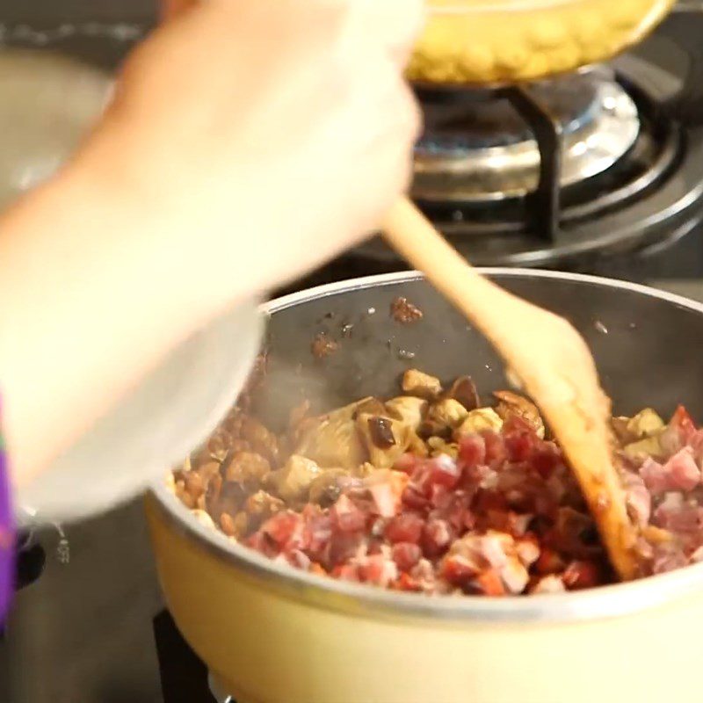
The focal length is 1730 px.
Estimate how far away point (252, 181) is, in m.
0.540
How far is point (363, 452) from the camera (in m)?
0.783
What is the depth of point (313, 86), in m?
0.548
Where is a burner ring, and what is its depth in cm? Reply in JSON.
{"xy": [519, 148], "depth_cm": 93.6}
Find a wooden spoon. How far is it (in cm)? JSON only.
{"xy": [533, 367], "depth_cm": 69.7}
